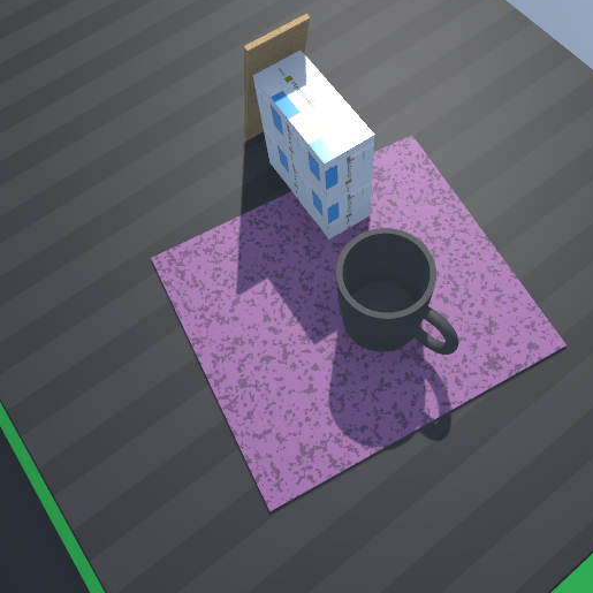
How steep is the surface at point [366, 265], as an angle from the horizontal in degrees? 88°
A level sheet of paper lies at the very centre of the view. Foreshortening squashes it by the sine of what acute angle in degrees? 67°
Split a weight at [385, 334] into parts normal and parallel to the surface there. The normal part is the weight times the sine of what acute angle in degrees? 2°
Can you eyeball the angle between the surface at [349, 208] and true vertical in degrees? 0°
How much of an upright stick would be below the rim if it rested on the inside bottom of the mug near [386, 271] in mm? 85 millimeters
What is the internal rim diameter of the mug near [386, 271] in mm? 66 millimeters
